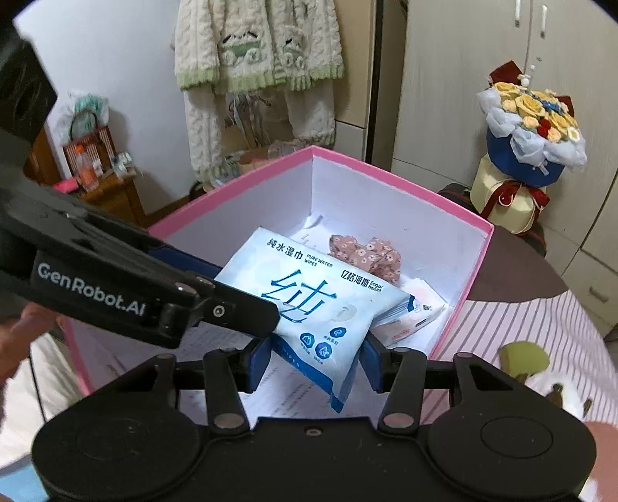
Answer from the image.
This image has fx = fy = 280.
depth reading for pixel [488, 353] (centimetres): 24
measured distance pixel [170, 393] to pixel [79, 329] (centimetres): 15
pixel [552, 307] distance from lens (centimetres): 28
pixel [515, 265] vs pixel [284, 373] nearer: pixel [284, 373]
